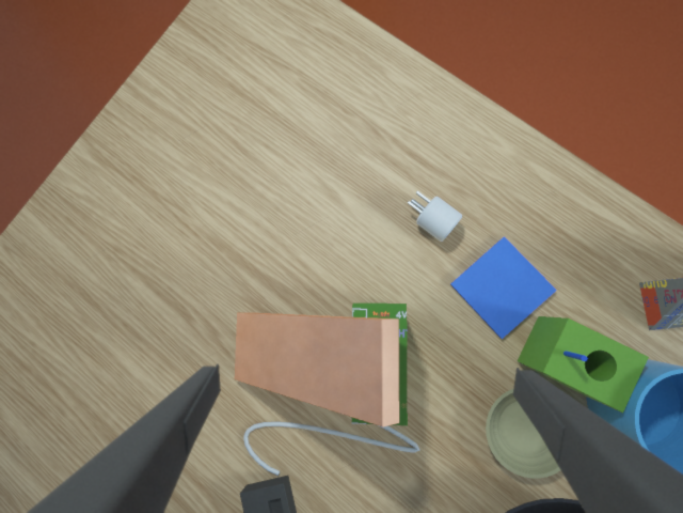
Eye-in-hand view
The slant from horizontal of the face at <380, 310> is 0°.
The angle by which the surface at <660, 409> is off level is 0°.
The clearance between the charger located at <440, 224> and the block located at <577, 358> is 0.114 m.
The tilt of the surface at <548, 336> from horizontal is 90°.
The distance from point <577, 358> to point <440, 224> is 0.154 m.
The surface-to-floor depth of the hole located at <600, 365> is 0.046 m.
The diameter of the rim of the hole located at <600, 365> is 0.024 m.
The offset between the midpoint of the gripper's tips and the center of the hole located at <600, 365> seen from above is 0.173 m.
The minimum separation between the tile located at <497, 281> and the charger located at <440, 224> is 0.036 m.
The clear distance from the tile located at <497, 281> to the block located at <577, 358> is 0.008 m.
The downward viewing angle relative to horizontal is 81°.
